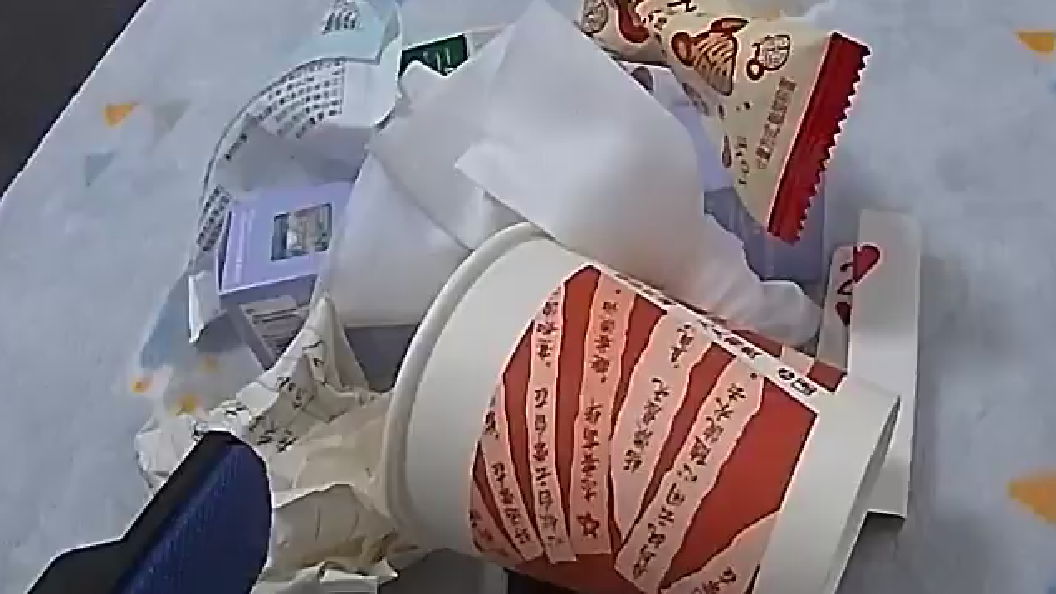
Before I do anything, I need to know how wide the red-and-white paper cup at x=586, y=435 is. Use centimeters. Probably around 5.6 centimeters.
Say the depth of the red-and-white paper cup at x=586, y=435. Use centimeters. Roughly 16.9 centimeters from the viewpoint.
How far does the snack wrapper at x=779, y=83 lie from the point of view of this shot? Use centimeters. 21.3 centimeters, roughly.
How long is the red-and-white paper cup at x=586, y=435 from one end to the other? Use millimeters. It comes to about 83 millimeters.
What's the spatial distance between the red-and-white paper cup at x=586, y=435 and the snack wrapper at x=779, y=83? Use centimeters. Close to 8.6 centimeters.
